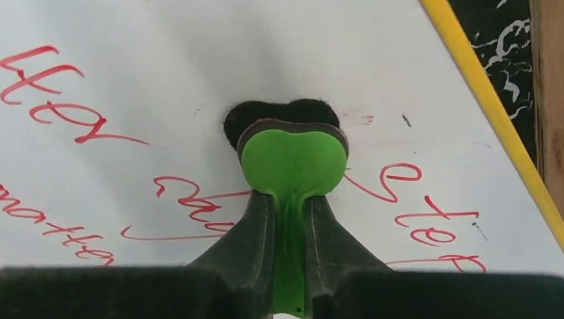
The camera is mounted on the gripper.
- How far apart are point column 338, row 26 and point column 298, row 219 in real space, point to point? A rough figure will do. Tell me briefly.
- Approximately 57mm.
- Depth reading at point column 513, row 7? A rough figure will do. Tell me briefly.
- 272mm.
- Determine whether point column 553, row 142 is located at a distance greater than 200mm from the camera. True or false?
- true
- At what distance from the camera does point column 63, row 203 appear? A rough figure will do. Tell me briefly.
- Estimated at 181mm.
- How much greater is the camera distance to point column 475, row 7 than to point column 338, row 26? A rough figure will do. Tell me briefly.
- Point column 475, row 7 is 156mm farther back.
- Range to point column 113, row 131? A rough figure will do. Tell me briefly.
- Its depth is about 150mm.
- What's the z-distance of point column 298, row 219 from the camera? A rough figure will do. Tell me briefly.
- Point column 298, row 219 sits about 119mm away.
